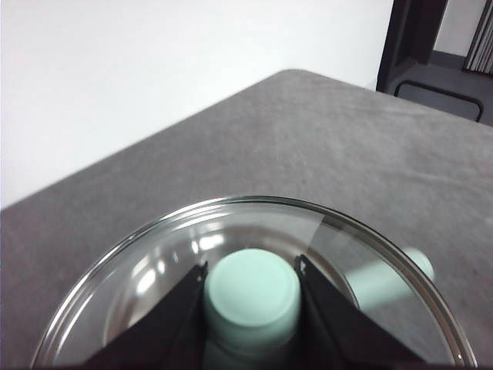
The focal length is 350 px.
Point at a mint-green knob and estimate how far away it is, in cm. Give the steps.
Location: (252, 296)
Edges: (204, 303), (300, 303)
Apparent size = 300 - 204 = 96 px
Actual size ~ 2.6 cm
Distance = focal length * actual size / apparent size = 350 * 2.6 / 96 = 9.5 cm
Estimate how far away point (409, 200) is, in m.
0.51
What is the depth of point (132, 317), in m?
0.15
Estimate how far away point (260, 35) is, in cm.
75.8
